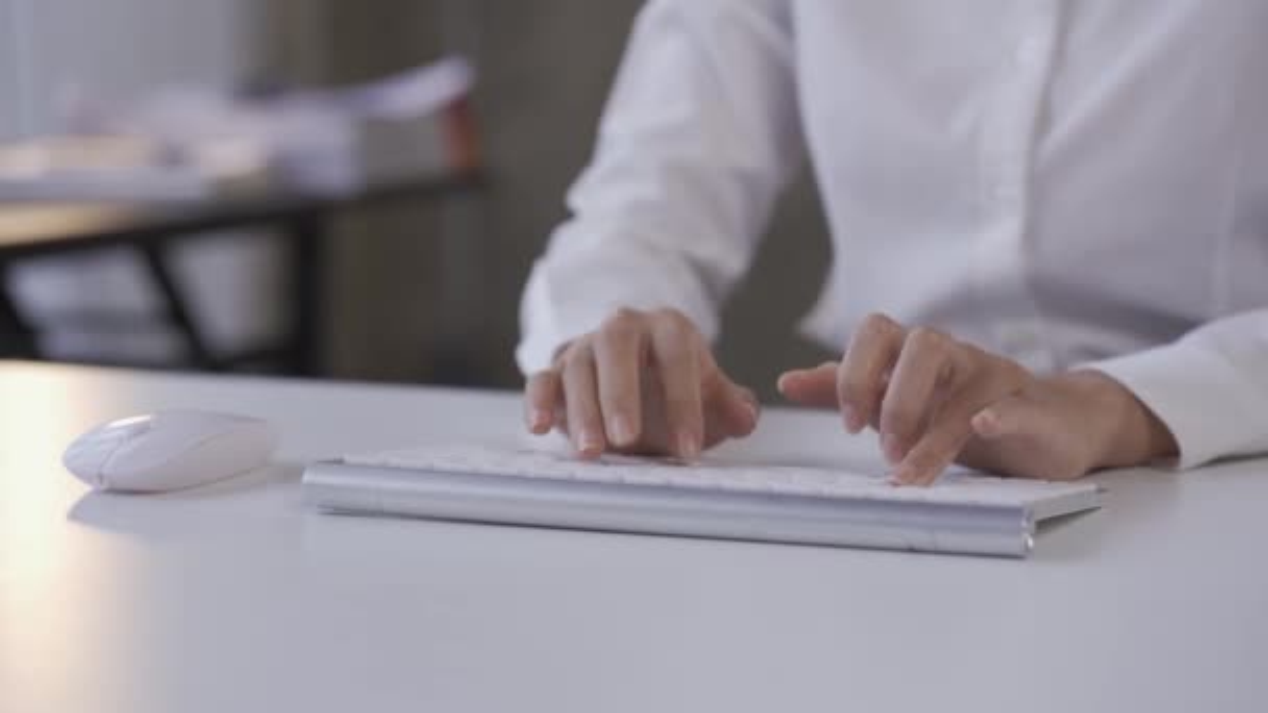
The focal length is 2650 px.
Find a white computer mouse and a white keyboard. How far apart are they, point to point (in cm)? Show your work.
White computer mouse: at (169, 451), depth ≈ 105.1 cm
White keyboard: at (693, 497), depth ≈ 98.2 cm
Difference across the image ≈ 20.7 cm
Depth difference = 105.1 - 98.2 = 6.9 cm
Distance = √(difference across the image² + depth difference²) = √(20.7² + 6.9²) = 21.8 cm
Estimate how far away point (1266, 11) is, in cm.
135.5
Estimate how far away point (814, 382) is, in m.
1.10
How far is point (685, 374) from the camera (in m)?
1.12
